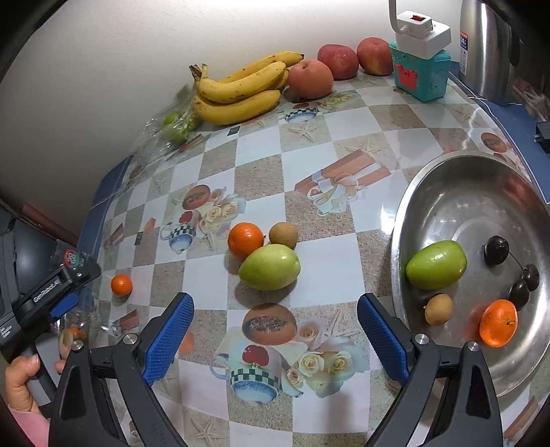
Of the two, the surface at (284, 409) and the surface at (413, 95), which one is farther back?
the surface at (413, 95)
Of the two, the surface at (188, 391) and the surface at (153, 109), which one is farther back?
the surface at (153, 109)
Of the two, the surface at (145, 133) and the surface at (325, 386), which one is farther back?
the surface at (145, 133)
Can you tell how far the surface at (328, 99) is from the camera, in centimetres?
27.2 centimetres
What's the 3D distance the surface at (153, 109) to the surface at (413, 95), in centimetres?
57.7 centimetres
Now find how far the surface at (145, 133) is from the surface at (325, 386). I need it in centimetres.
60.8 centimetres
